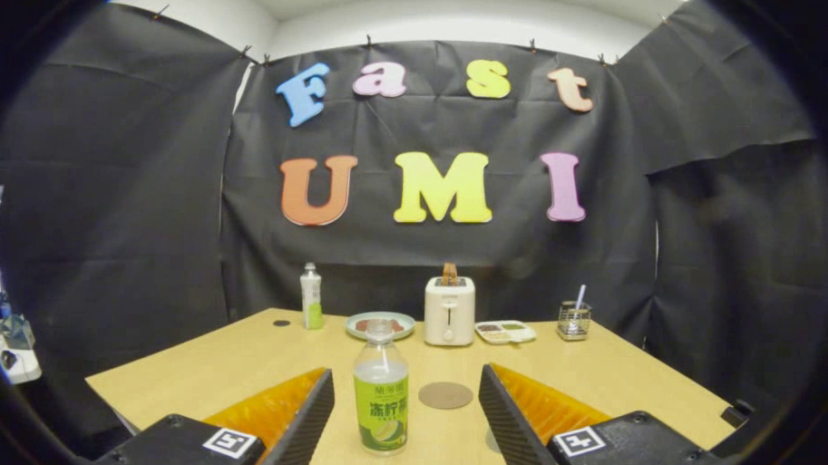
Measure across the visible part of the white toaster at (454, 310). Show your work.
True size ≈ 11.6 cm
Edge pixels: (425, 310), (474, 310)
Size in pixels = 474 − 425 = 49 px
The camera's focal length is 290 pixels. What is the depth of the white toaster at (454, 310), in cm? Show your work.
Depth = focal length × true size ÷ size in pixels = 290 × 11.6 ÷ 49 = 68.7 cm
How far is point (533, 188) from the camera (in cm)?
95.6
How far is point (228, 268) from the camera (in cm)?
100.6
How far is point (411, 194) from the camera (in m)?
1.008
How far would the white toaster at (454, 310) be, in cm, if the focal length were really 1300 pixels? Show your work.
Depth = focal length × true size ÷ size in pixels = 1300 × 11.6 ÷ 49 = 307.8 cm
